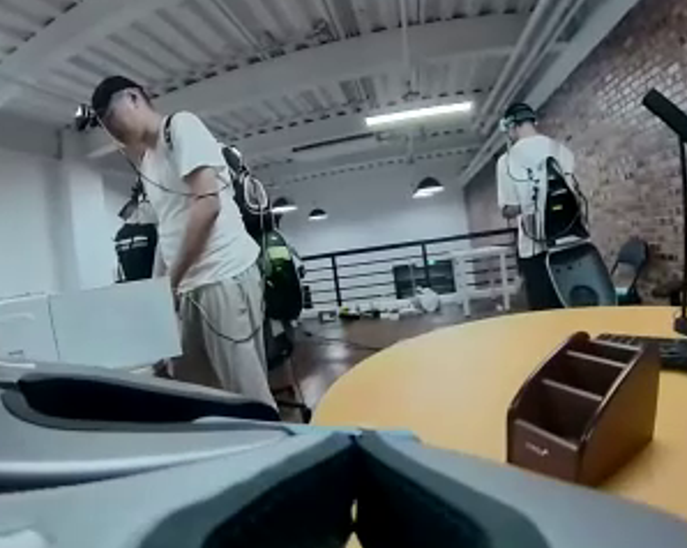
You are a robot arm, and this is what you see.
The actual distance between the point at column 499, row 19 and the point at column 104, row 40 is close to 3.50 m.
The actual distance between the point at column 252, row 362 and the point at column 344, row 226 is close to 3.83 m.
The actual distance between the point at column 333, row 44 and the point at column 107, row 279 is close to 3.85 m.
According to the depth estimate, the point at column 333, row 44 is 2.95 m from the camera.
